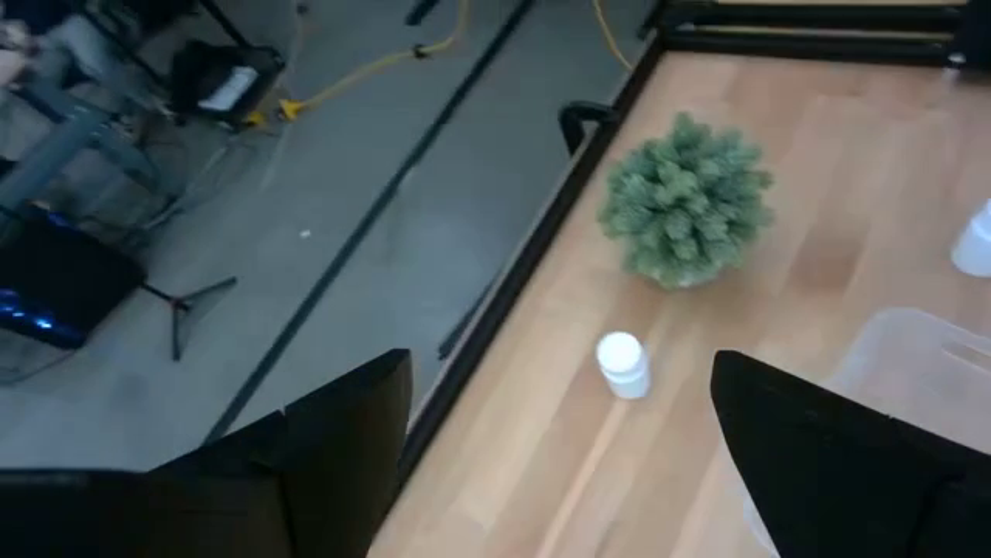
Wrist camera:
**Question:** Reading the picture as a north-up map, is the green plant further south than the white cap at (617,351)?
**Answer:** no

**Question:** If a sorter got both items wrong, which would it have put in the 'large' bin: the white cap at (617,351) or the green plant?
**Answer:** the white cap

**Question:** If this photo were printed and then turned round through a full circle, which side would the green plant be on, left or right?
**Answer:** right

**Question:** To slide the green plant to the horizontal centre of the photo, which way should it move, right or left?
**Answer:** left

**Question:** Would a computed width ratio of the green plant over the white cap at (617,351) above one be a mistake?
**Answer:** no

